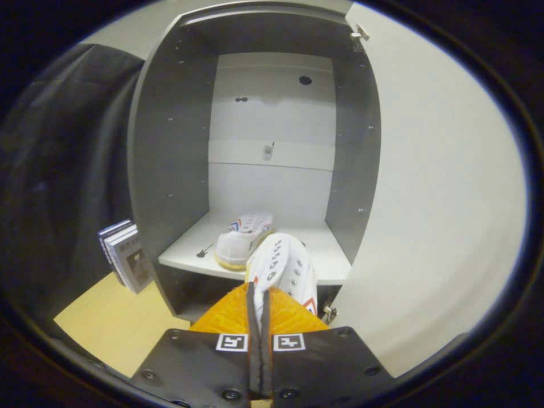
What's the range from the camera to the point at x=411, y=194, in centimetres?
14.4 cm or so.
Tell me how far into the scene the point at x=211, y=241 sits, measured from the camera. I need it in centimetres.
35.0 cm.
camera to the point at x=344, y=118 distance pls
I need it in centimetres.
About 36.7 cm from the camera.
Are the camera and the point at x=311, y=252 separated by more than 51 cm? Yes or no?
no
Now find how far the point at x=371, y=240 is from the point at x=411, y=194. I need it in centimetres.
Roughly 9.3 cm.
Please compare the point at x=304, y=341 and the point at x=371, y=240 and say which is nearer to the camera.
The point at x=304, y=341 is in front.
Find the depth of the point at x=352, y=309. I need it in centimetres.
Around 20.7 cm.
